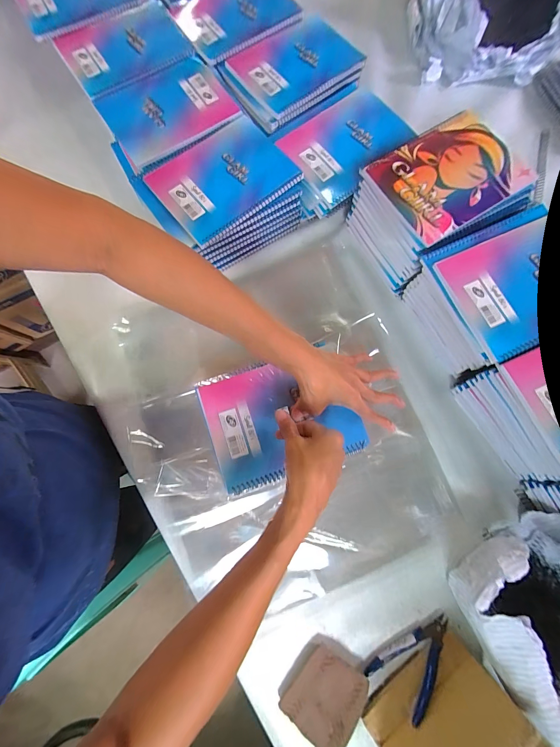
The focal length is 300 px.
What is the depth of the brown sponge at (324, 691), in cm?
37.5
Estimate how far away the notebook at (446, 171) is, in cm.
41.7
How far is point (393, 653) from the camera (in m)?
0.369
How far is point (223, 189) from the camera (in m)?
0.449
